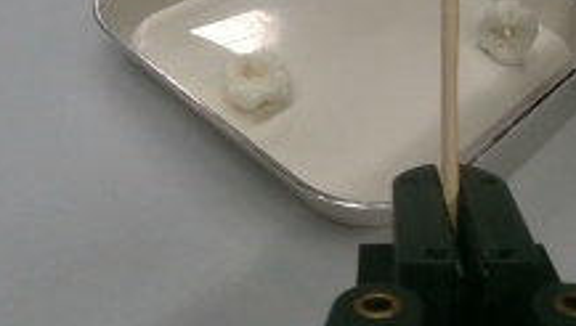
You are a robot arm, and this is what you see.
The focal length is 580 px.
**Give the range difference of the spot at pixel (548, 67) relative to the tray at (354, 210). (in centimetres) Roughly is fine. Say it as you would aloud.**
Six centimetres

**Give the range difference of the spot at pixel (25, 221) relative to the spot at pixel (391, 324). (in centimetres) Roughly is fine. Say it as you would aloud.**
Eleven centimetres

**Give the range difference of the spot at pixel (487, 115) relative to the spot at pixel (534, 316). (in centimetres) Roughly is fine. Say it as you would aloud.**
Thirteen centimetres

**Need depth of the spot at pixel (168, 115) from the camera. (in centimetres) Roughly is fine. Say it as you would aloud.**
Twenty centimetres

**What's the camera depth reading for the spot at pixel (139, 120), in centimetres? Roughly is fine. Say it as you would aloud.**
Twenty centimetres

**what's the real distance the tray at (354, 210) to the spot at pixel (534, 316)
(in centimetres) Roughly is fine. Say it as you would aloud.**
Nine centimetres

